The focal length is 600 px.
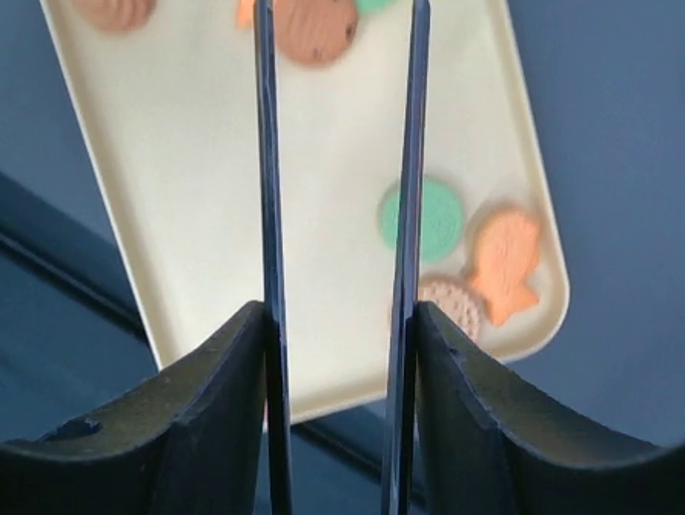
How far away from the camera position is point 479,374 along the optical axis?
0.319ft

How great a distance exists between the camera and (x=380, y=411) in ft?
1.14

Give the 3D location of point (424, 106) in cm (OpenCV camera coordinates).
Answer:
(4.3, -7.8, 31.0)

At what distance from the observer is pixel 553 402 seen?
88 millimetres

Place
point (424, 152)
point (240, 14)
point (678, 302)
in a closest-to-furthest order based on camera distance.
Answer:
point (240, 14) → point (424, 152) → point (678, 302)

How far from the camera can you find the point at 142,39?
0.987 ft

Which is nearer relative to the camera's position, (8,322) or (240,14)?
(240,14)

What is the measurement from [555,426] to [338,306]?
25.4cm

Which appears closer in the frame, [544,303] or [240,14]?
[240,14]

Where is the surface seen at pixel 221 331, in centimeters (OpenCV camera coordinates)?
(-2.4, 1.4, 12.0)

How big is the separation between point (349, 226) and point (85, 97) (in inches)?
5.86

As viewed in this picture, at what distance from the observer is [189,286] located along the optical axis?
0.32 m

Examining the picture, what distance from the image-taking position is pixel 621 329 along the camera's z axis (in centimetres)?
33.9

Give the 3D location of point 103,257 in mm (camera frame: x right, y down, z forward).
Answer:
(-131, 0, 333)

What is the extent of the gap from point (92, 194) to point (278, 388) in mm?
223

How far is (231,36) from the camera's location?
0.30 meters

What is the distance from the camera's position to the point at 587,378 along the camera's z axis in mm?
344

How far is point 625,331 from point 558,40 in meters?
0.17

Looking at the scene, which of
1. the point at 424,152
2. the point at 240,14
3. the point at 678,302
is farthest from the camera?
the point at 678,302

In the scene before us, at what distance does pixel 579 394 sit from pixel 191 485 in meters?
0.32

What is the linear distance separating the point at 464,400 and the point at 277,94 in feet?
0.82

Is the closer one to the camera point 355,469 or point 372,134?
point 372,134

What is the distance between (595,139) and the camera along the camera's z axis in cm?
32.0
